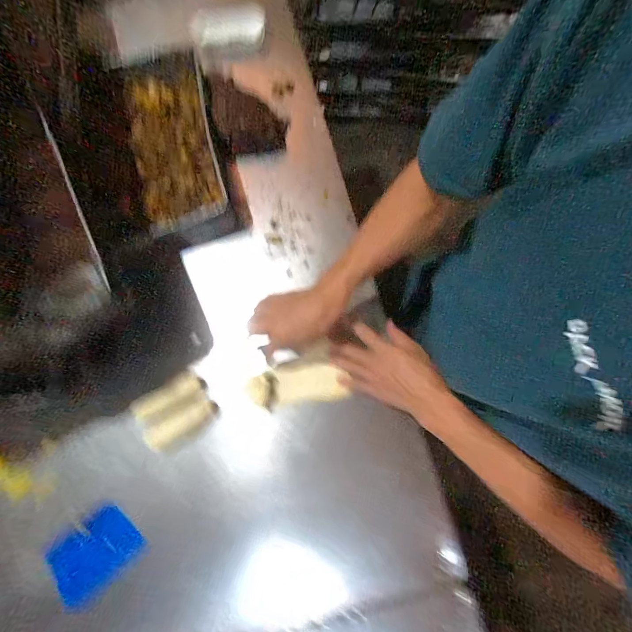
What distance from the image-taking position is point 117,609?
1.496 feet

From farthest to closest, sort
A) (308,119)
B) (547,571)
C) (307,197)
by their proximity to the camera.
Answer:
(308,119) > (307,197) > (547,571)

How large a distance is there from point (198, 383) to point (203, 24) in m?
0.703

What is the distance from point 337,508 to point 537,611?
275mm

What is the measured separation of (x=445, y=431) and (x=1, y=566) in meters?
0.655

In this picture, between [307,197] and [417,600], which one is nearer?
[417,600]

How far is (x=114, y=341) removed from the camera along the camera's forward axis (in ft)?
1.614

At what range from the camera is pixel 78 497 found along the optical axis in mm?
478

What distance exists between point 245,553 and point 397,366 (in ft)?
1.149

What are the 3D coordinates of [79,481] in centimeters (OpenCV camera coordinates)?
(-35.0, 24.5, 48.3)

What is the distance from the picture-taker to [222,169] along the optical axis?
558 millimetres

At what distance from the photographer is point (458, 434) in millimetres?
384

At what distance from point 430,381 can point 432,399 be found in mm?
22

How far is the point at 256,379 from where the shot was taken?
0.505 meters

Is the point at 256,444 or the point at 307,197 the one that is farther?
the point at 307,197

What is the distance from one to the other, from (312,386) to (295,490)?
16.0 cm

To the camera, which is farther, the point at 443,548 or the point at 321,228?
the point at 321,228

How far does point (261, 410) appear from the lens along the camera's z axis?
0.515 metres

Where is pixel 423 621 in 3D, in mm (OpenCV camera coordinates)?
(145, 413, 441)

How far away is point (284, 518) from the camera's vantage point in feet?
1.597

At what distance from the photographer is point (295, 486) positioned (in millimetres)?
498

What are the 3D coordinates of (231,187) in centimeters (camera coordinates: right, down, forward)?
(-14.5, -22.1, 56.1)

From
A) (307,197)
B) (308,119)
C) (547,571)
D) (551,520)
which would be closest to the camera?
(551,520)
